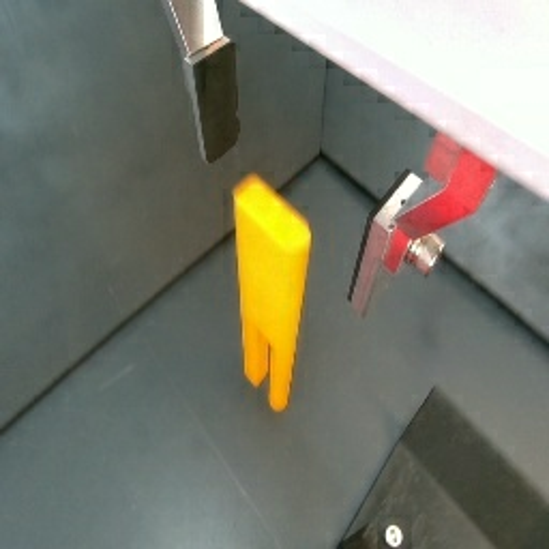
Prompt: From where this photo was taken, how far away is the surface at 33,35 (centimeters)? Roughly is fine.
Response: 24

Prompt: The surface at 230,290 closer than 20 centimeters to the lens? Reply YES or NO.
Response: NO

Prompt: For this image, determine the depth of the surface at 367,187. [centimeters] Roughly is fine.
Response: 37

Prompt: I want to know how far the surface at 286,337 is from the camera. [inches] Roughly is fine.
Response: 7

